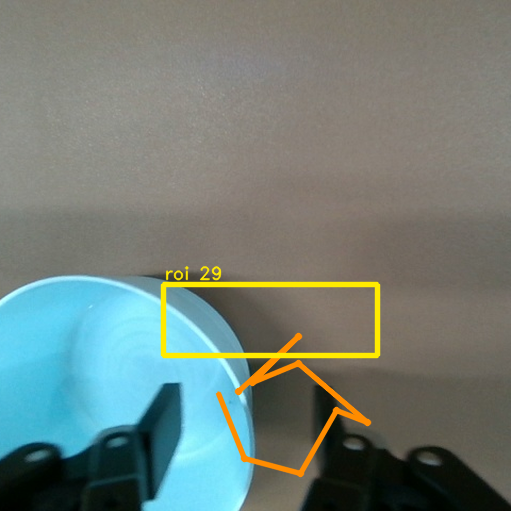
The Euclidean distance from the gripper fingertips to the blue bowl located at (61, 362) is 95 mm.
